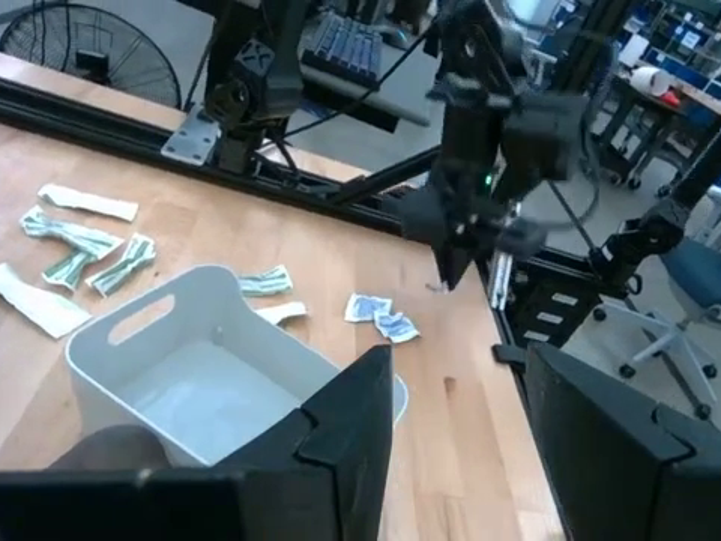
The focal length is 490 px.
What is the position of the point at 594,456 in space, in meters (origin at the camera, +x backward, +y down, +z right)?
(-0.070, 0.028, 0.035)

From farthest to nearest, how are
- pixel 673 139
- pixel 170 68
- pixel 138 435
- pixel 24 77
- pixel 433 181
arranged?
pixel 673 139
pixel 170 68
pixel 24 77
pixel 433 181
pixel 138 435

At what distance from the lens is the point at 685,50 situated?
372.0cm

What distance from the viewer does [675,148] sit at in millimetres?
3679

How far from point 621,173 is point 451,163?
418.9 cm

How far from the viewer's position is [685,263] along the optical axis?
6.217 feet

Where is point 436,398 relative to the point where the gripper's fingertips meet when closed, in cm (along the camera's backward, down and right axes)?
(-36.3, 10.6, 5.3)

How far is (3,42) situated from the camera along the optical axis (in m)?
1.70

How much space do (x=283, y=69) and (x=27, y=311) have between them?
355mm

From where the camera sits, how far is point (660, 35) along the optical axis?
12.755 ft

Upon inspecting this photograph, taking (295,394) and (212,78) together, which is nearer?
(295,394)

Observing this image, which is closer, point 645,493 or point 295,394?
point 645,493

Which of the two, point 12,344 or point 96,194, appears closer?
point 12,344

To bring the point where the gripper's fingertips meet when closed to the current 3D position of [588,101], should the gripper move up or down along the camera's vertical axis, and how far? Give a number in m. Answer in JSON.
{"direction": "up", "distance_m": 0.164}

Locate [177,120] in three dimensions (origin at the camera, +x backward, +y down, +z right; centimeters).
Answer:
(-73.0, -21.5, -26.0)

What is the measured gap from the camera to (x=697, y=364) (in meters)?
2.05

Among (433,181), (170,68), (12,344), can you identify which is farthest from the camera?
(170,68)

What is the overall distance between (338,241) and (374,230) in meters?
0.07

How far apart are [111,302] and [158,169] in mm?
240

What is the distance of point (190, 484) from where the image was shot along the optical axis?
0.04 m

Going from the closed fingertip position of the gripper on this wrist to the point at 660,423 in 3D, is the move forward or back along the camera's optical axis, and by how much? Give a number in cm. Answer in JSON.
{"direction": "back", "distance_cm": 4.5}

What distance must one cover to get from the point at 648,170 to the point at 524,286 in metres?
4.06

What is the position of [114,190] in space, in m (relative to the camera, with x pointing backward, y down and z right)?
(-0.565, -0.089, -0.269)

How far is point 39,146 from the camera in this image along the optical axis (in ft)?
1.91

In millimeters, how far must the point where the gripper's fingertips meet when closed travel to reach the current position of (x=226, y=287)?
324

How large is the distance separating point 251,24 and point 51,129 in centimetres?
26.4

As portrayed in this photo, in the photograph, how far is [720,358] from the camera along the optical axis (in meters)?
2.40
